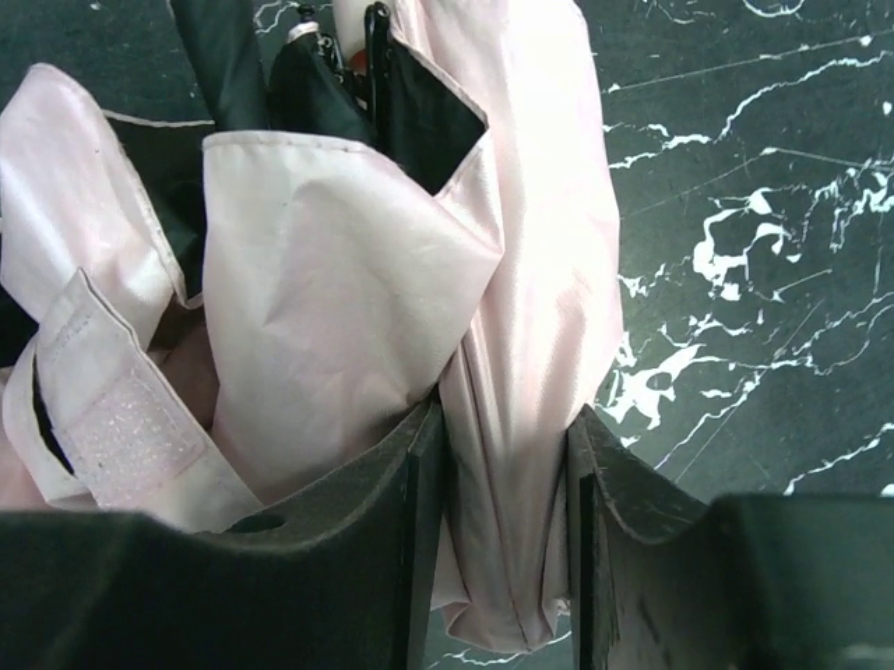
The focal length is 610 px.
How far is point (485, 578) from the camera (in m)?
0.128
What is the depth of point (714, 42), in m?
0.208
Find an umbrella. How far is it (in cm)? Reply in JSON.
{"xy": [355, 257], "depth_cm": 10.4}
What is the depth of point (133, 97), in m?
0.151
